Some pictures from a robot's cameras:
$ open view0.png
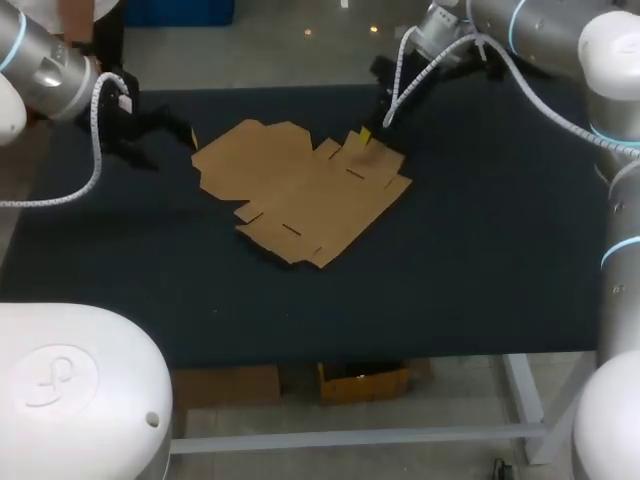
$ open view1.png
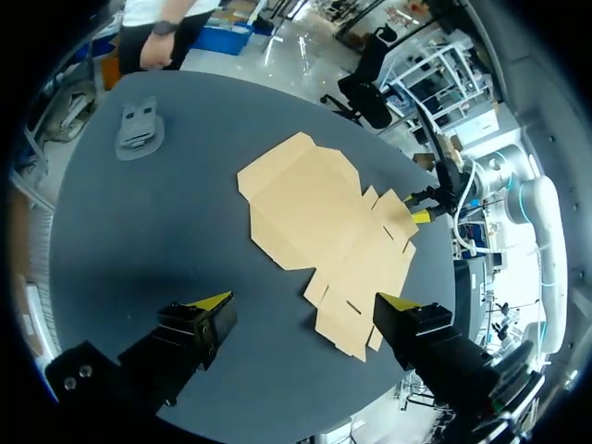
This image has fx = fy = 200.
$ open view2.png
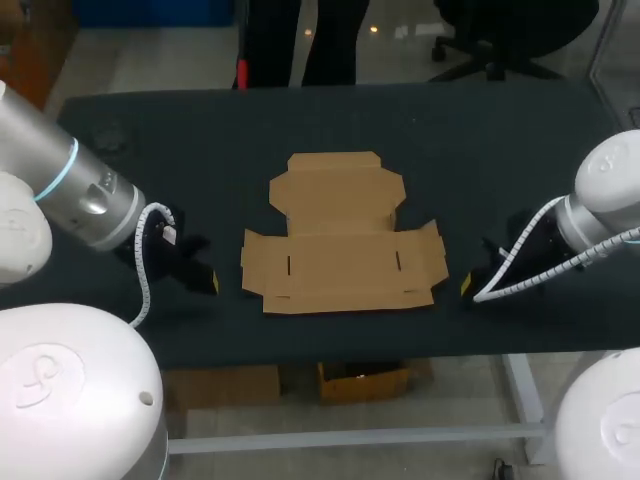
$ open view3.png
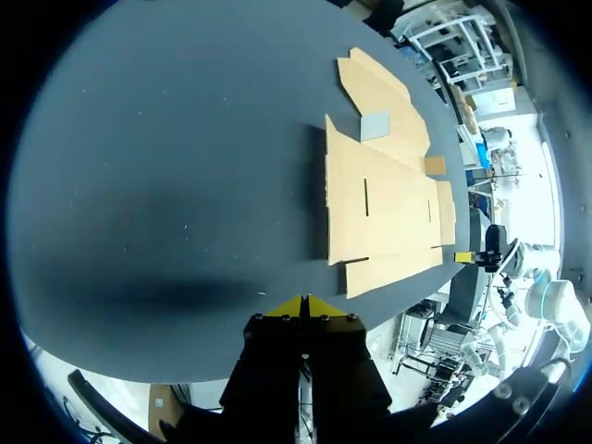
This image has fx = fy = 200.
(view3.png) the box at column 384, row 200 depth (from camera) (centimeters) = 23.7
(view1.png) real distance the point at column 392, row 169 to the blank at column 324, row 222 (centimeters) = 33.4
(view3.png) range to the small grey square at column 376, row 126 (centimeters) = 19.9
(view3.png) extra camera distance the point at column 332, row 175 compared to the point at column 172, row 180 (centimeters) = 5.6
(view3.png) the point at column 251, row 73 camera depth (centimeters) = 14.6
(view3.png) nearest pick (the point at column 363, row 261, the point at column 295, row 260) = point at column 295, row 260
